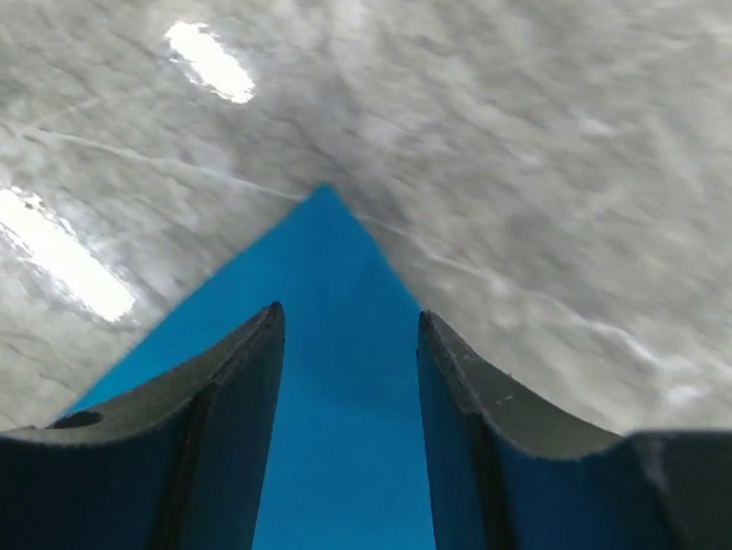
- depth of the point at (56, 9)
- 6.2 in.
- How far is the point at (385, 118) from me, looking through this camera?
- 7.2 in.
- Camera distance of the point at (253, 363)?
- 4.4 in.
